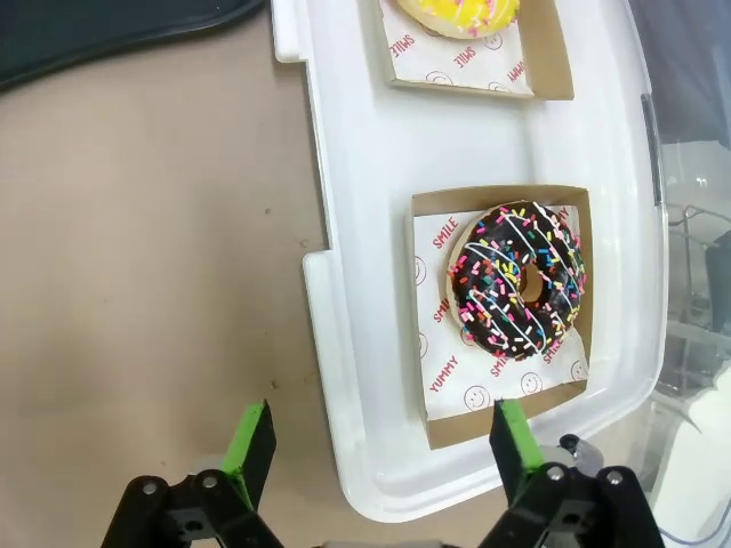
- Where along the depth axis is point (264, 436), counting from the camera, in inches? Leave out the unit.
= 5.0
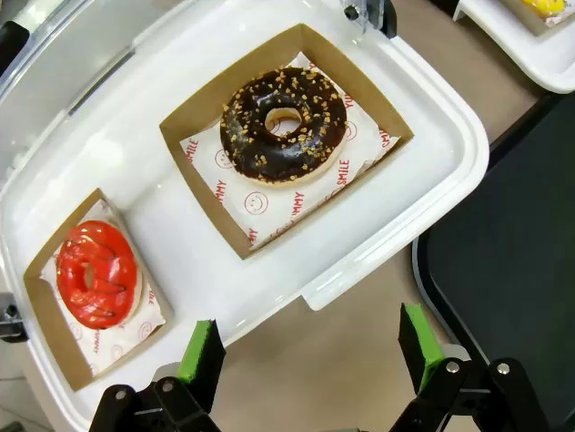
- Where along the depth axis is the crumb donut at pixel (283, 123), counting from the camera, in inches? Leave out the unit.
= 9.4
